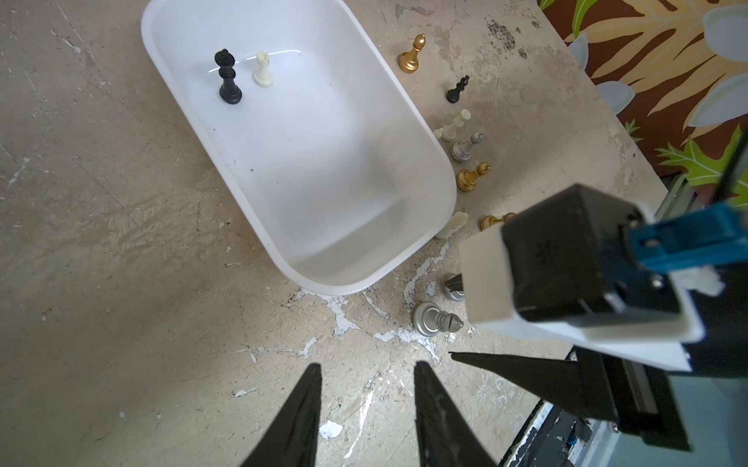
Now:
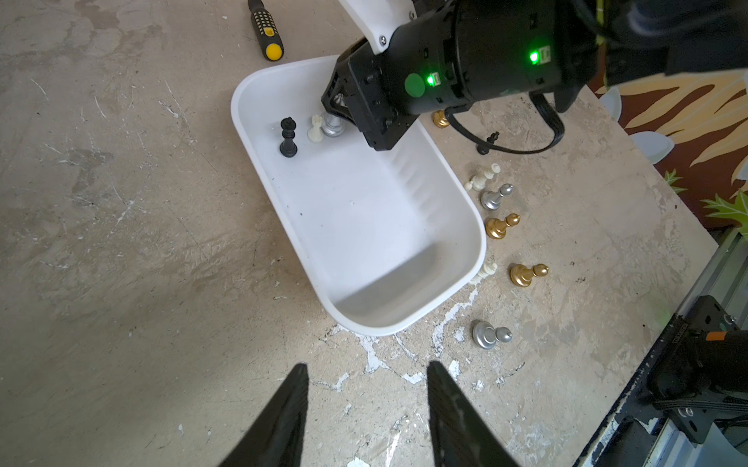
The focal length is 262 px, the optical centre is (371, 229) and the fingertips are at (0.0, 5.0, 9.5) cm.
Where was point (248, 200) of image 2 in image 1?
[185, 155]
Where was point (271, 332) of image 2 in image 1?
[225, 302]
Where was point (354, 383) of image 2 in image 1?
[323, 347]
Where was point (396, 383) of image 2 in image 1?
[368, 343]
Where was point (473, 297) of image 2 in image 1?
[444, 251]
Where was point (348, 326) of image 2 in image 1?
[313, 289]
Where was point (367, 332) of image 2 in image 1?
[334, 293]
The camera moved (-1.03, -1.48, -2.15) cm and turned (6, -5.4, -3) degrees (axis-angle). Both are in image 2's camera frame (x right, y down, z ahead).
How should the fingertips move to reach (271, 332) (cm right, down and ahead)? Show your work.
Match in image 1: (225, 302)
Lens distortion: small
With the camera's turn undone = (225, 302) rotated by (-6, 5.4, 3) degrees = (247, 321)
Shift in x = 247 - 271 = -24 px
Pixels from centre = 247 - 371 = -124 px
Depth = (focal length * move right - pixels from centre * move ahead) / shift = (262 * (-1.03) - (-124) * (-2.15)) / (-24) = (-269.86 - 266.6) / (-24) = -536.46 / (-24) = 22.4 cm
Right of the camera ~ -8.5 cm
Down from the camera ~ 8.3 cm
From the fingertips = (right, down, depth) - fingertips = (-8.5, 8.3, 22.4) - (0.0, 5.0, 9.5) = (-8.5, 3.3, 12.9) cm
Would closing now pinch that exact spot? no
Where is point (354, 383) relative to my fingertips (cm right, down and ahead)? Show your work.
Match in image 1: (323, 347)
Lens distortion: small
With the camera's turn undone = (323, 347) rotated by (-6, 5.4, 3) degrees = (339, 378)
Shift in x = 339 - 354 = -15 px
Pixels from centre = 339 - 371 = -32 px
Depth = (focal length * move right - pixels from centre * move ahead) / shift = (262 * (-1.03) - (-32) * (-2.15)) / (-15) = (-269.86 - 68.8) / (-15) = -338.66 / (-15) = 22.6 cm
Right of the camera ~ -1.4 cm
Down from the camera ~ 12.5 cm
From the fingertips = (right, down, depth) - fingertips = (-1.4, 12.5, 22.6) - (0.0, 5.0, 9.5) = (-1.4, 7.5, 13.1) cm
Would closing now pinch that exact spot? no
